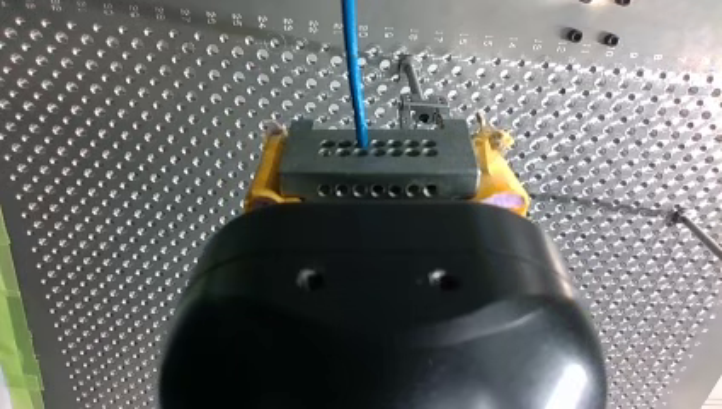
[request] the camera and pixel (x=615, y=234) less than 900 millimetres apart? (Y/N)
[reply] Y
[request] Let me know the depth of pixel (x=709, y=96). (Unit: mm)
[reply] Close to 432 millimetres.
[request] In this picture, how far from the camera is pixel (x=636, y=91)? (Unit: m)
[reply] Roughly 0.431 metres.
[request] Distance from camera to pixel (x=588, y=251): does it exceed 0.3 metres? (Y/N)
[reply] Y
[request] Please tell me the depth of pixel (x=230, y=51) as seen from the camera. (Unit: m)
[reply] Approximately 0.415 metres.
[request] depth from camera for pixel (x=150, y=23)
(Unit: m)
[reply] 0.404 metres from the camera.
